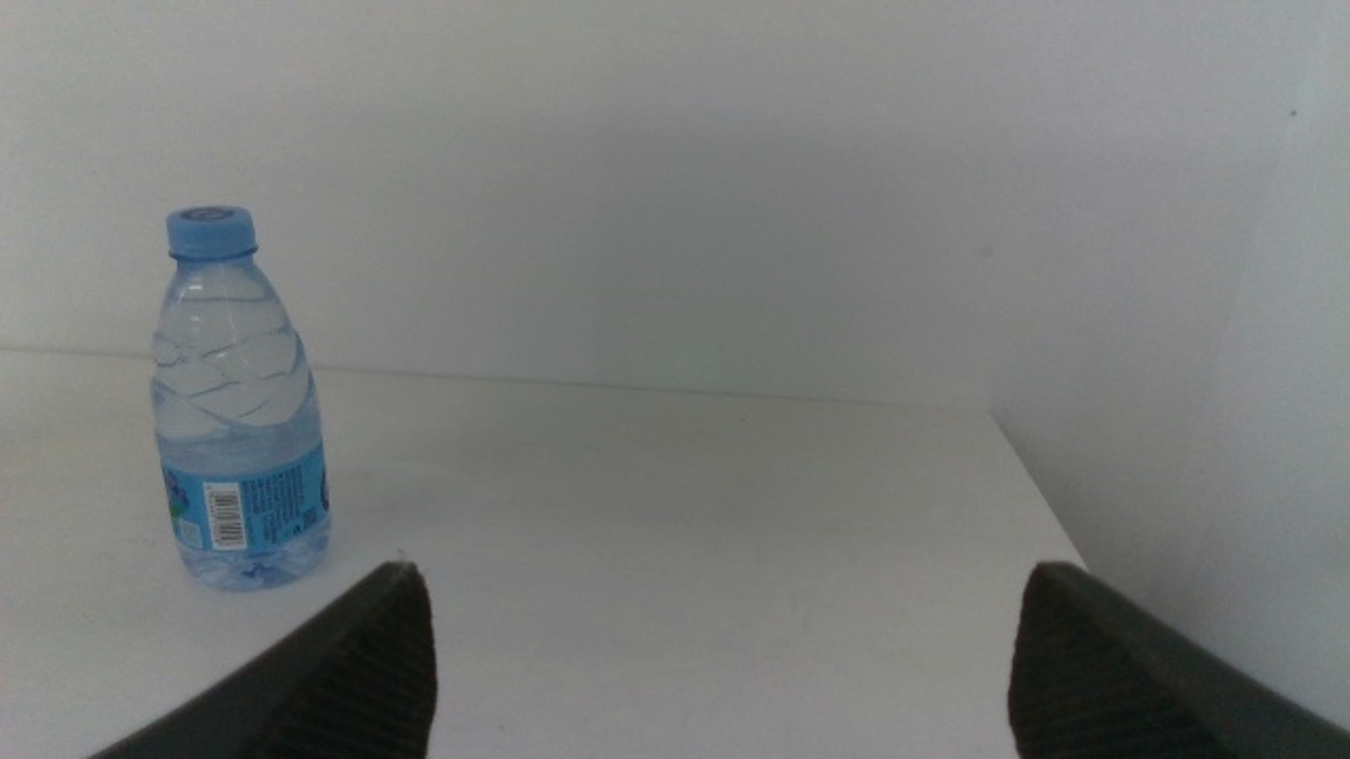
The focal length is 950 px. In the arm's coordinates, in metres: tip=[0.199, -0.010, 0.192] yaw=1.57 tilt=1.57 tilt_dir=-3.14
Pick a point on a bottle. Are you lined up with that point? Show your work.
Bottle: at (233, 386)
Where the gripper would land if it went straight down: below the picture
Offset right in the picture ≈ -0.184 m
Offset up in the picture ≈ 0.263 m
Picture right, in the arm's axes = (cos(yaw), sin(yaw)) = (cos(1.57), sin(1.57)) = (0.001, 1.000)
Picture up, in the arm's axes = (-sin(yaw), cos(yaw)) = (-1.000, 0.001)
Move = offset right * picture right + offset up * picture up = -0.184 * (0.001, 1.000) + 0.263 * (-1.000, 0.001) = (-0.263, -0.184) m
Target = tip + move = (0.199, -0.010) + (-0.263, -0.184) = (-0.064, -0.194) m
Distance to move = sqrt((-0.263)^2 + (-0.184)^2) = 0.321 m
Lined up (within 0.02 m)? 0.321 >= 0.02, so no
